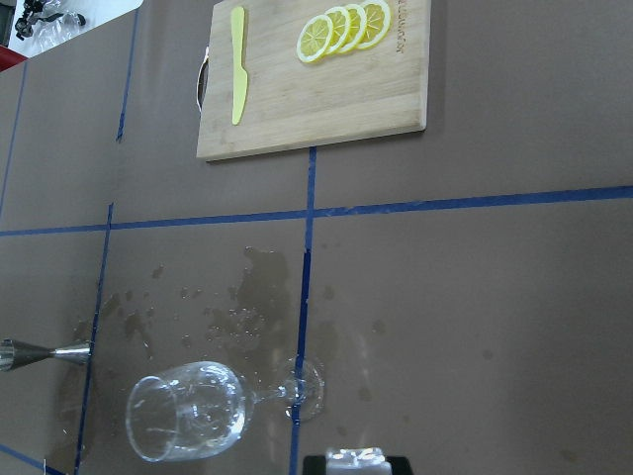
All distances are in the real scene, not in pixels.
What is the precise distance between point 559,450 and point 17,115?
116.9 cm

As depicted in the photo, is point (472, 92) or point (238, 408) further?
point (472, 92)

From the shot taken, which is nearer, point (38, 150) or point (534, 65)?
point (534, 65)

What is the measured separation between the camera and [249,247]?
1.921 ft

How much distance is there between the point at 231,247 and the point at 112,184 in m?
0.307

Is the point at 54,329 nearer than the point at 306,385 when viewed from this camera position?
No

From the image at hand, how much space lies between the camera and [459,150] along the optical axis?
1.508 feet

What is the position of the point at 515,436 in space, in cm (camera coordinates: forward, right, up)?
(39.1, 17.0, -17.2)

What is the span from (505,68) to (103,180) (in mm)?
654

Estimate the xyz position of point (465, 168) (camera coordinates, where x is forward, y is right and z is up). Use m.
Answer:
(0.454, 0.146, 0.067)

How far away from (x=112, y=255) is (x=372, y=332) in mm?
474

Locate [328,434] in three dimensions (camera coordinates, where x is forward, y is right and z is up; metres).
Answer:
(0.484, 0.012, -0.210)

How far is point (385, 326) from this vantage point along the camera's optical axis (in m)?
0.470

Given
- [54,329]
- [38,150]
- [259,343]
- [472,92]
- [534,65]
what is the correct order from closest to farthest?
[534,65], [472,92], [259,343], [54,329], [38,150]

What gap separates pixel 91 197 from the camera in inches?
31.46

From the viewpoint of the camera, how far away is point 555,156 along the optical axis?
411 millimetres

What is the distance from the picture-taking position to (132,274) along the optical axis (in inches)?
27.76

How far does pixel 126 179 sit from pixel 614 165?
67.7 cm

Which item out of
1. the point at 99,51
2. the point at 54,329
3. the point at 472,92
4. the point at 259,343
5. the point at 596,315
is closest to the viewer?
the point at 596,315

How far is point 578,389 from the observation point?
373mm

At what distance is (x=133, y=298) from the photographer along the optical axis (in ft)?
2.278

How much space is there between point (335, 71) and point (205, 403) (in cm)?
38.5

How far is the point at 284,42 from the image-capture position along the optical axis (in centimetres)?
58.9
